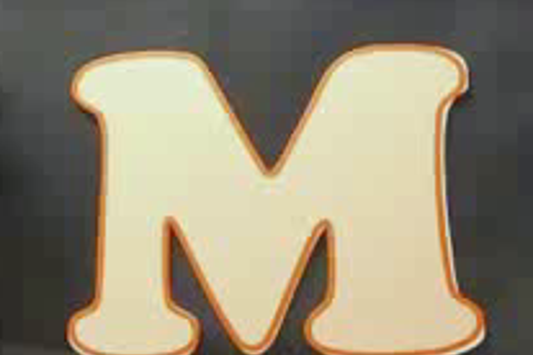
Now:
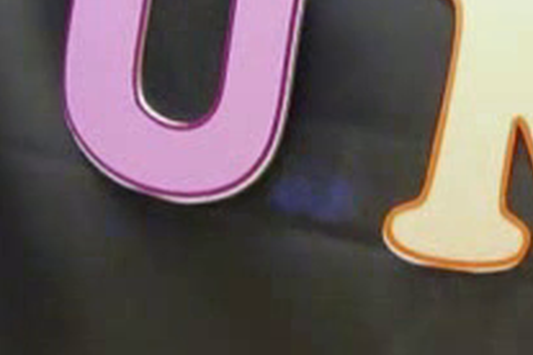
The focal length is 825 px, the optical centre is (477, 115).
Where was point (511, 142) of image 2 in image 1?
[166, 241]
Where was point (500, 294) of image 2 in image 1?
out of view
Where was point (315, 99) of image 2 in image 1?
out of view
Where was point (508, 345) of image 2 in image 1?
out of view
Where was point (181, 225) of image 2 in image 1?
out of view
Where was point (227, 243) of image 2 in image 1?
out of view
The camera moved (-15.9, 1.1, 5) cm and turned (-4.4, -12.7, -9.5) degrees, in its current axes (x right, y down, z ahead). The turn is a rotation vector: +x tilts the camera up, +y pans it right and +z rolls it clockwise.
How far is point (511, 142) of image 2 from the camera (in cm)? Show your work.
Match in image 1: (166, 241)
Lens distortion: too large to triangulate
Depth by eye ≈ 71.3 cm
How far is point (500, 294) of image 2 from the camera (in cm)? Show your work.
Match in image 1: out of view, so can't triangulate
Depth by eye ≈ 69.9 cm
